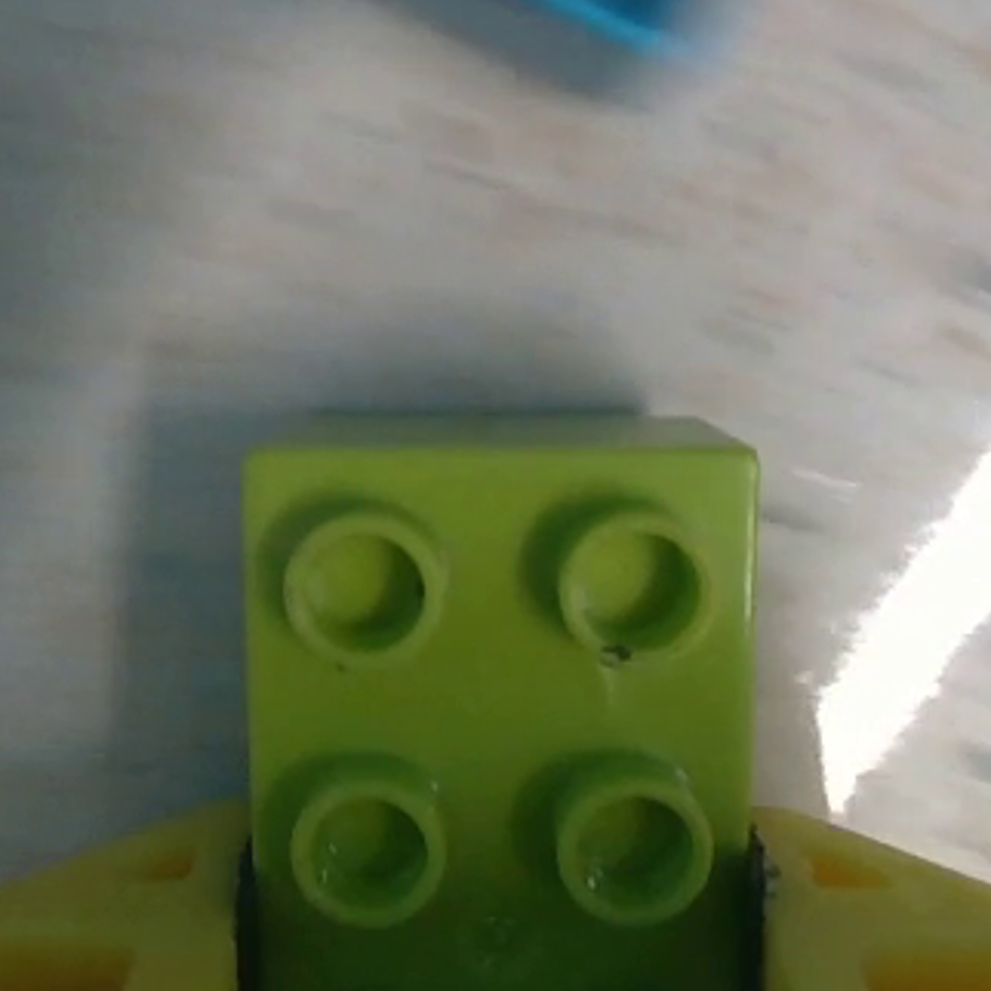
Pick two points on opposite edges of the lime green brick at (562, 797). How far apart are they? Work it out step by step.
Actual size ≈ 3.3 cm
Endpoints: (253, 797), (749, 797)
Size in the image = 749 − 253 = 496 px
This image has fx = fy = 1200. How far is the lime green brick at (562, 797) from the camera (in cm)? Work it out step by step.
Depth = focal length × actual size ÷ size in the image = 1200 × 3.3 ÷ 496 = 8.0 cm
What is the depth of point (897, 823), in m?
0.103
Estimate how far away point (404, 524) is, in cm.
7.5
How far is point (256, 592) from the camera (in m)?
0.078
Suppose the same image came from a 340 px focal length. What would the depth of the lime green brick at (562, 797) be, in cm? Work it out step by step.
Depth = focal length × actual size ÷ size in the image = 340 × 3.3 ÷ 496 = 2.3 cm
